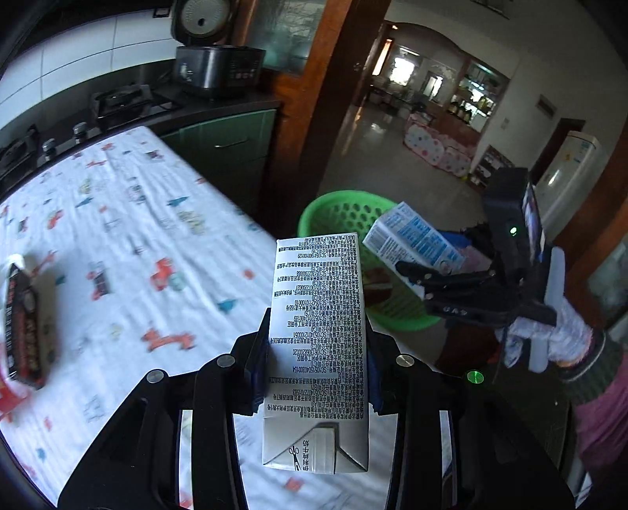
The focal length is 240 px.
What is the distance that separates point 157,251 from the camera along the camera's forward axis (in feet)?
0.734

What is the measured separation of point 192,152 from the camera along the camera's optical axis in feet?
2.017

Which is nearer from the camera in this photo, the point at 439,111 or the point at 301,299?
the point at 301,299

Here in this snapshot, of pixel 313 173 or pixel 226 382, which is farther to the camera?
pixel 313 173

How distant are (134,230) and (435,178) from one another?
10.754 ft

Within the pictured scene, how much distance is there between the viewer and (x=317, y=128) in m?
0.872

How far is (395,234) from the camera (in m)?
0.235

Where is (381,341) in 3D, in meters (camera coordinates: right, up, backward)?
(0.026, -0.034, -0.088)

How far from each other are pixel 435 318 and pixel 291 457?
277mm

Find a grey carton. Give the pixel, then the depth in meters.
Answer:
(319, 353), 0.086 meters

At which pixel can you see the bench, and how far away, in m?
[117,219], 0.231 m

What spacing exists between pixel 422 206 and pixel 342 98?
159.3cm

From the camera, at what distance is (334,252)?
0.107m

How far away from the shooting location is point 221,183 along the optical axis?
0.816m

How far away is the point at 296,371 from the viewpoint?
84 millimetres

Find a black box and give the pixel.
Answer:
(23, 325)

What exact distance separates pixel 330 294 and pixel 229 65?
781 millimetres

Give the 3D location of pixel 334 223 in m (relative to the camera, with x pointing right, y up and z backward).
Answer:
(0.038, 0.058, -0.444)

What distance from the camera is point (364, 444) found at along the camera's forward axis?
0.064m

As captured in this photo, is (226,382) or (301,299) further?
(301,299)
